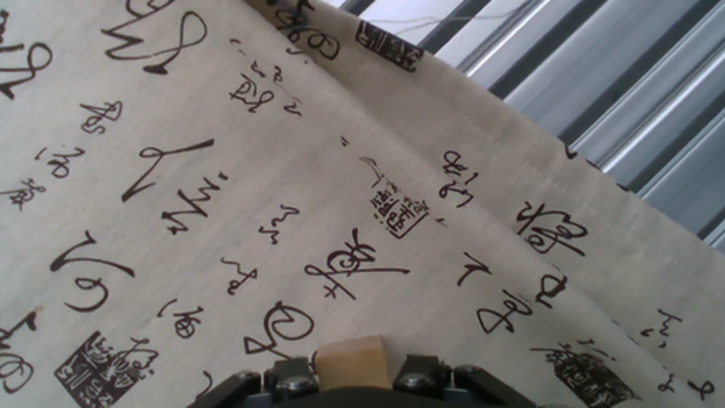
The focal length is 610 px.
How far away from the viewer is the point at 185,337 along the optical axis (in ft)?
0.958

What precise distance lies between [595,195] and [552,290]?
0.063m

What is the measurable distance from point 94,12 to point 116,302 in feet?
0.459

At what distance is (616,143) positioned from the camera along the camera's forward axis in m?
0.299

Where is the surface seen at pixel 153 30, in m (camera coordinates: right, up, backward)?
(-0.101, 0.084, -0.299)

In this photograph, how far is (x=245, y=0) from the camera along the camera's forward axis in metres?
0.281

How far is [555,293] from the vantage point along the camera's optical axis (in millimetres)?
255

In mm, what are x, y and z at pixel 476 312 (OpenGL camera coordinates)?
(54, -51, -292)

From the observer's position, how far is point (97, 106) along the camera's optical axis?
0.297 m

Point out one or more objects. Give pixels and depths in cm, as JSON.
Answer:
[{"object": "cloth", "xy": [200, 161], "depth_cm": 29.6}]

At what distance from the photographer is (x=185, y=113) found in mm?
297

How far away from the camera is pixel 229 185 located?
29.5 cm

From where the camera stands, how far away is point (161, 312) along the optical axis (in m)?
0.293

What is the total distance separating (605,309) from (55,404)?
26.2cm

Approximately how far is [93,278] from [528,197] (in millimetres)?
210
